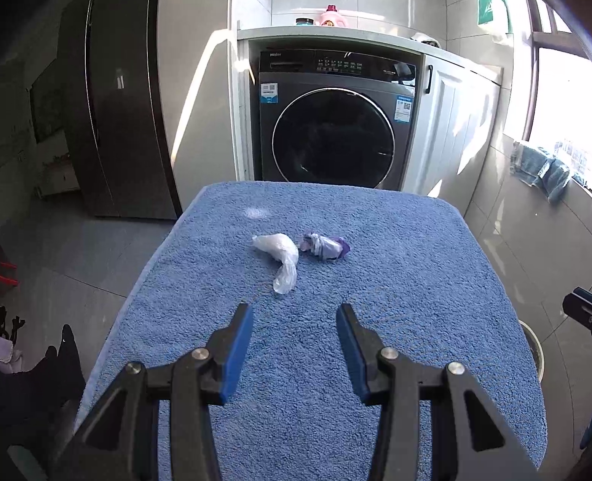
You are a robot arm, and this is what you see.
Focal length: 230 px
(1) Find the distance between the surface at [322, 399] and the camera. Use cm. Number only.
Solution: 18.1
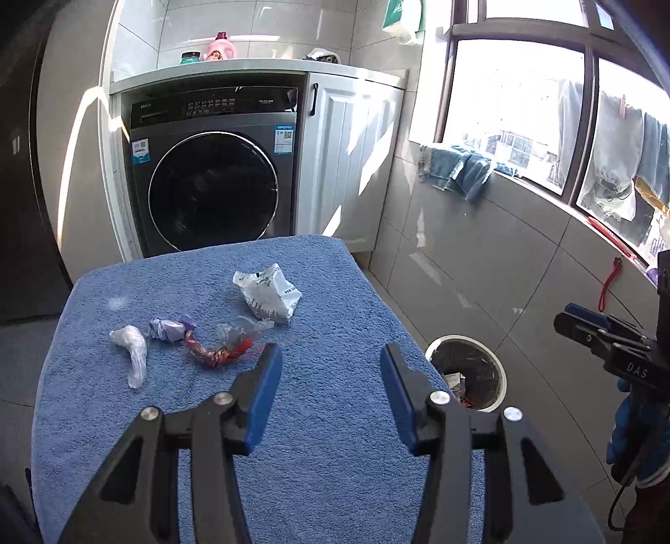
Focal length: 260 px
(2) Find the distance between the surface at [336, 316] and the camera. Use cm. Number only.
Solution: 37.4
